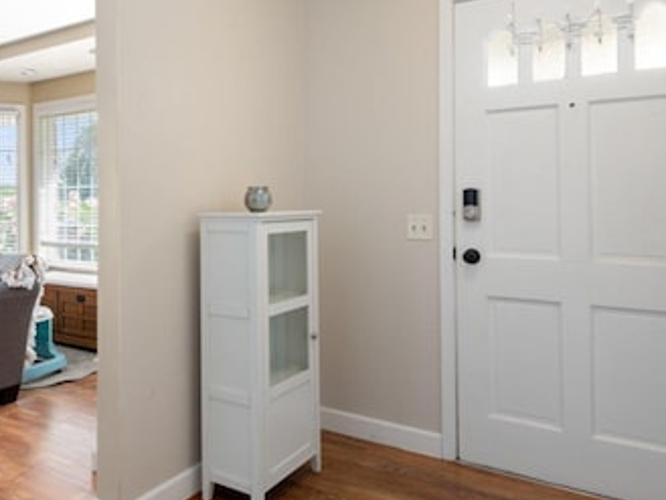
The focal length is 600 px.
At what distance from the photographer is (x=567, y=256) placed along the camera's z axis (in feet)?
8.93

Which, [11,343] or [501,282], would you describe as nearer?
[501,282]

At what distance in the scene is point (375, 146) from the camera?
3071 millimetres

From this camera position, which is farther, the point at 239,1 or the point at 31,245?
the point at 31,245

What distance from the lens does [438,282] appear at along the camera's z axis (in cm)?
297

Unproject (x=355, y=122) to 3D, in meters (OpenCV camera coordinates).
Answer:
(0.10, -0.67, 3.11)

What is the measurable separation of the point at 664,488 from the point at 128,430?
2.08 meters

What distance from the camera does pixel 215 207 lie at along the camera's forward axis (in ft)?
8.53

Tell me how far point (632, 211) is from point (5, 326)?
128 inches

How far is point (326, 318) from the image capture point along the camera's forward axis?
3281 mm

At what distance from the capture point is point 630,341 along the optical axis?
2657 millimetres

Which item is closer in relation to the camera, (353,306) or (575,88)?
(575,88)

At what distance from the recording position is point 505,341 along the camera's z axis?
9.43 feet

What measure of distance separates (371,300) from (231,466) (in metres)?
1.11

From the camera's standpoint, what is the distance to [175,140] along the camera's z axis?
2329 mm

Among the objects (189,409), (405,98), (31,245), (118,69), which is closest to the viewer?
(118,69)

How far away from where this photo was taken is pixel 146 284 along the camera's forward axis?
224 centimetres

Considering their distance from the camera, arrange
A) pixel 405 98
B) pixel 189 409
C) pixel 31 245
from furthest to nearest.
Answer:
1. pixel 31 245
2. pixel 405 98
3. pixel 189 409

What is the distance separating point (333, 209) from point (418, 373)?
0.91 metres

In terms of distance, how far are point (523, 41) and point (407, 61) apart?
0.51 metres

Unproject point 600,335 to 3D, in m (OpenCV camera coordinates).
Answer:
(1.06, 0.33, 2.70)

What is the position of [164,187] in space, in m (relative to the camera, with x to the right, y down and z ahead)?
(-0.68, -0.25, 2.30)

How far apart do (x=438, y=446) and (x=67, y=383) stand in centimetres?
247
